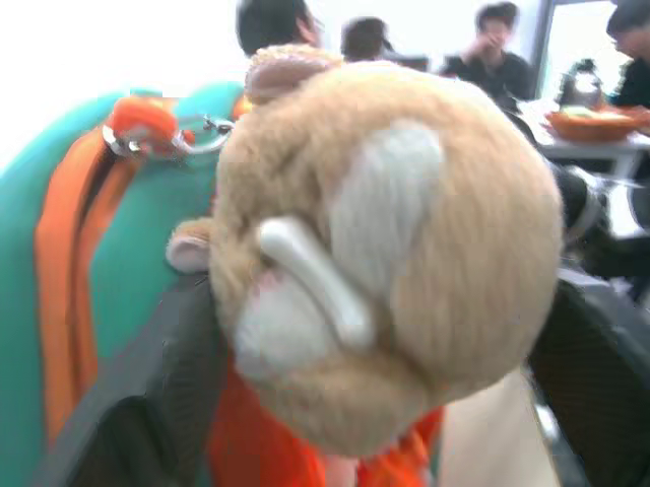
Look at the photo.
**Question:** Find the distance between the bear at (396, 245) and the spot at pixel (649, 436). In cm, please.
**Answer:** 4.9 centimeters.

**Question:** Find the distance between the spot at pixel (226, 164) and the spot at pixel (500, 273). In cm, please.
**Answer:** 5.5 centimeters.

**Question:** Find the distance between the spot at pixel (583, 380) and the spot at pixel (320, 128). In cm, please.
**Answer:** 6.4 centimeters.

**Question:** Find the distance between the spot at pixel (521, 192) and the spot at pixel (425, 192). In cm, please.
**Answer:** 1.5 centimeters.

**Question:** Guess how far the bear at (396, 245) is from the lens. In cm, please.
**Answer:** 6.4 centimeters.

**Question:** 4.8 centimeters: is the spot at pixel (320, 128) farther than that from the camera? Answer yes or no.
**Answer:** Yes.

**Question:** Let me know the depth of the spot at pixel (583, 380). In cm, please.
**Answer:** 6.9 centimeters.

